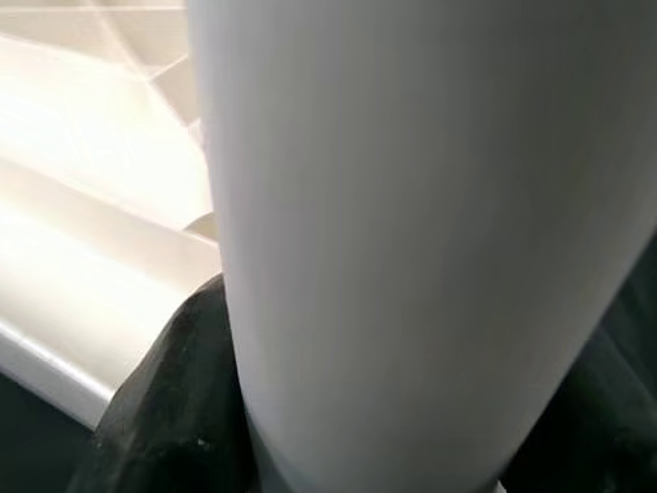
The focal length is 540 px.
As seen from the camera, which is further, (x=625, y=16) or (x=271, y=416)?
(x=271, y=416)

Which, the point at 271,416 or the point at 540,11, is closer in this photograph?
the point at 540,11

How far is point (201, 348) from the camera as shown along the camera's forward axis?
6.3cm

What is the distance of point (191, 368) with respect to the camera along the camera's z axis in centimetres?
6.1

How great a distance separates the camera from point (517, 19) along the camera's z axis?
0.129 feet

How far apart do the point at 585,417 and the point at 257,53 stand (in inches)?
1.99

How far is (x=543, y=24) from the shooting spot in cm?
4.0

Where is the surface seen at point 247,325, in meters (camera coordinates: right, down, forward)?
(-0.009, 0.008, 0.058)

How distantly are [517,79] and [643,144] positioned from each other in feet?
0.045

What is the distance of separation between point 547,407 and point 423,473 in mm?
16

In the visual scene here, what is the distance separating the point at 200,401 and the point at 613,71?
0.050m

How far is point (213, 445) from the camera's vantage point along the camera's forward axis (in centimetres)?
5.6

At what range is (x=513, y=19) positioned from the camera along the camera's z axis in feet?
0.129

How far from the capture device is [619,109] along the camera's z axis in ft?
0.144

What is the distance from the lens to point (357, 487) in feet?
0.193

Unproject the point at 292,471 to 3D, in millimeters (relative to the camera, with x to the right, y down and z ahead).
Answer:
(-4, 25, 62)

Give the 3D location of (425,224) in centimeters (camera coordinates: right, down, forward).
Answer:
(0.9, -0.2, 5.0)

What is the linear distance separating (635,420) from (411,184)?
0.036 meters

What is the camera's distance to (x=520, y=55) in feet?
0.134
